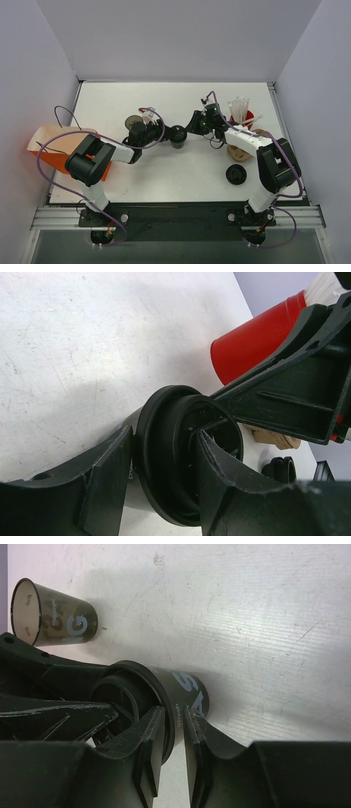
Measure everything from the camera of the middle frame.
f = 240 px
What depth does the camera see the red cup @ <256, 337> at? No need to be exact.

14 inches.

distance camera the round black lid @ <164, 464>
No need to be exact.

5 inches.

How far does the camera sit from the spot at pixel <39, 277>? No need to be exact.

8 inches.

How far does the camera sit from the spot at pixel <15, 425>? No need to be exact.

7 inches.

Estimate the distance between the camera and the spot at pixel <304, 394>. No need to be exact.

6 inches.

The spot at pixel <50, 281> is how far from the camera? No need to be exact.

9 inches.

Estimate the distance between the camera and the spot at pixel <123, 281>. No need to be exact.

12 inches.

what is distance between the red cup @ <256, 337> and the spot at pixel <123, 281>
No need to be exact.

8 inches.

